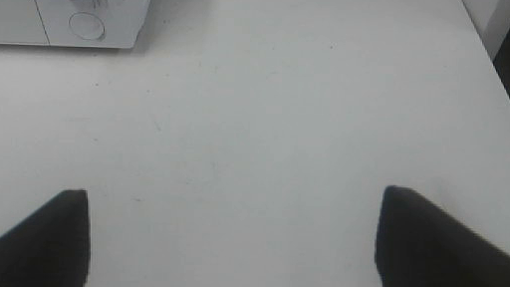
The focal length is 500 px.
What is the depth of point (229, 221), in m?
0.418
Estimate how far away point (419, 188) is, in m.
0.443
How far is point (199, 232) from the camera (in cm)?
41.1
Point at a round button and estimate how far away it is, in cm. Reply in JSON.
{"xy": [87, 26], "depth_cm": 52.3}
